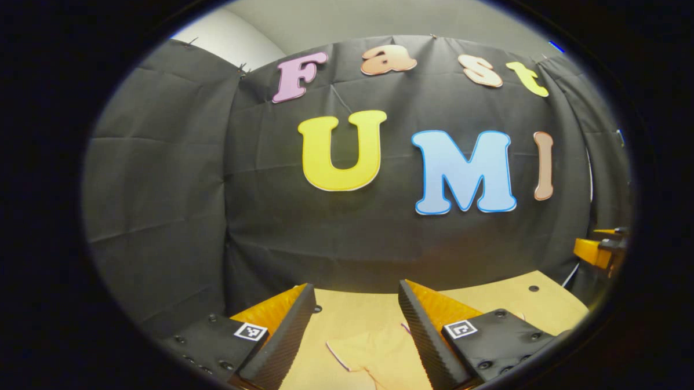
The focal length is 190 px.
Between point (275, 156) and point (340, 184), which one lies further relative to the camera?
point (275, 156)

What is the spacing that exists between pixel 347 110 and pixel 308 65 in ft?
2.216

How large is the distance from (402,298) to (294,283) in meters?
0.760

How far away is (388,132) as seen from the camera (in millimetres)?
704

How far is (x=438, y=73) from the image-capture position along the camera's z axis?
65.0 cm

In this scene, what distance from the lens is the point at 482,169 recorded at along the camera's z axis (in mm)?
571

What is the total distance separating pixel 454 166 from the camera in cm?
60.1

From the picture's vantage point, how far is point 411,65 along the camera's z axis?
0.750 m

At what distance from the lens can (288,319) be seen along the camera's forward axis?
86 millimetres

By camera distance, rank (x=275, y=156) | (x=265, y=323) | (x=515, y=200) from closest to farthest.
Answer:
1. (x=265, y=323)
2. (x=515, y=200)
3. (x=275, y=156)

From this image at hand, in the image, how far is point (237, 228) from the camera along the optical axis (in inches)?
33.30

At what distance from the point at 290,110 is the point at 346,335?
45.80 inches

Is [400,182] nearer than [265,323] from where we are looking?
No

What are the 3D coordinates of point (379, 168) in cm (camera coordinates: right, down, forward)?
(12.1, -11.2, 68.1)

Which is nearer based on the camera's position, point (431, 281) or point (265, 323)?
point (265, 323)

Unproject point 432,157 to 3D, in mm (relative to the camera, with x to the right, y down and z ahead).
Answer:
(317, -162, 624)

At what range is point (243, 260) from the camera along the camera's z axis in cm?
82.4

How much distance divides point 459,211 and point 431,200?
121 mm

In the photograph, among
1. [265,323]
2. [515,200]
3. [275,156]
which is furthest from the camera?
[275,156]

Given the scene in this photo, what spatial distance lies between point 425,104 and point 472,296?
928 millimetres

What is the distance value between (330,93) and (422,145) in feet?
1.939

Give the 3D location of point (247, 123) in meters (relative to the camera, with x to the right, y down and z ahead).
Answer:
(-0.627, -0.514, 0.967)

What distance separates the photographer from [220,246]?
79.9 cm
